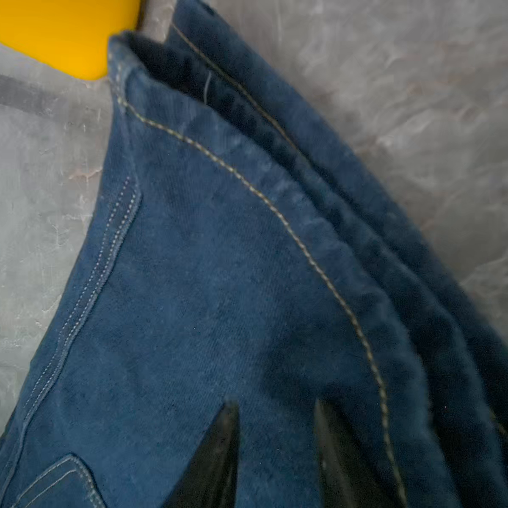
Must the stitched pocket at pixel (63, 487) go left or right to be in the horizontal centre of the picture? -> right
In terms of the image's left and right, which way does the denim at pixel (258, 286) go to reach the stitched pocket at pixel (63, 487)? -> left
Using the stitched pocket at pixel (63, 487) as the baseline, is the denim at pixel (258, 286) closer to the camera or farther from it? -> closer
